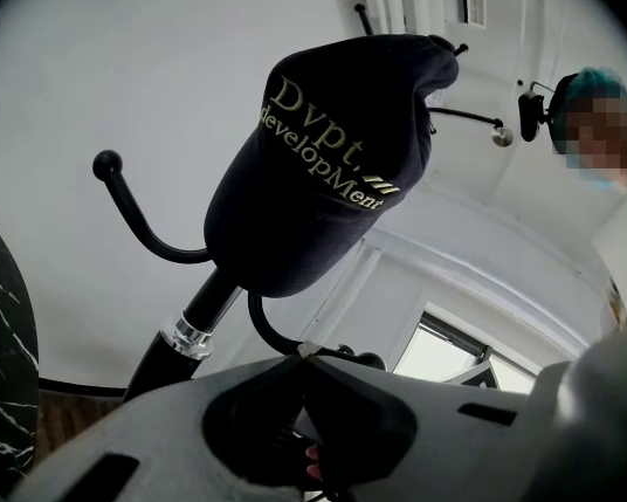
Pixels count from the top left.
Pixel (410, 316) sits 1.4 meters from the camera.
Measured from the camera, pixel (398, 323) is 1.4 meters away.
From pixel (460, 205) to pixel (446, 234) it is 0.6 meters.
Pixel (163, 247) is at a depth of 0.1 meters.
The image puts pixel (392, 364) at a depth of 1.3 meters.
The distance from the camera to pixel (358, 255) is 1.7 meters.
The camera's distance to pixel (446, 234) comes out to 1.6 meters.
